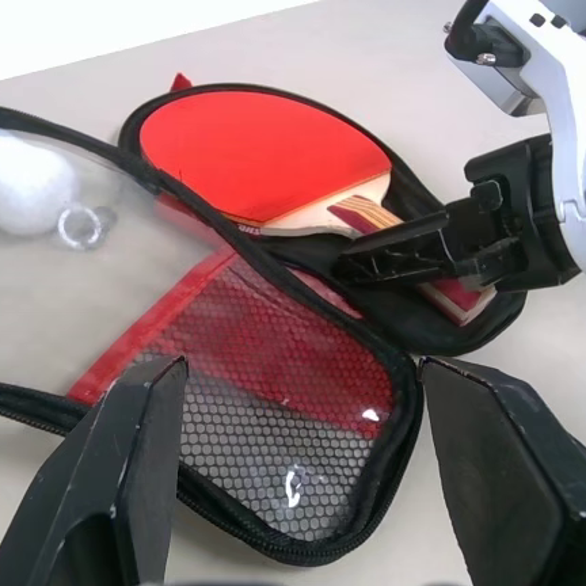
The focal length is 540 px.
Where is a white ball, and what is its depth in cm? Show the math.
Location: (6, 189)
Endpoints: (8, 230), (46, 150)
Size in pixels = √((46 - 8)² + (230 - 150)²) = 89 px
Physical size ≈ 4.7 cm
Distance = focal length · physical size / size in pixels = 540 · 4.7 / 89 = 28.5 cm
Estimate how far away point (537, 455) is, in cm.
6.7
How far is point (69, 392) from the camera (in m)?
0.201
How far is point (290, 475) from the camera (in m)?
0.198
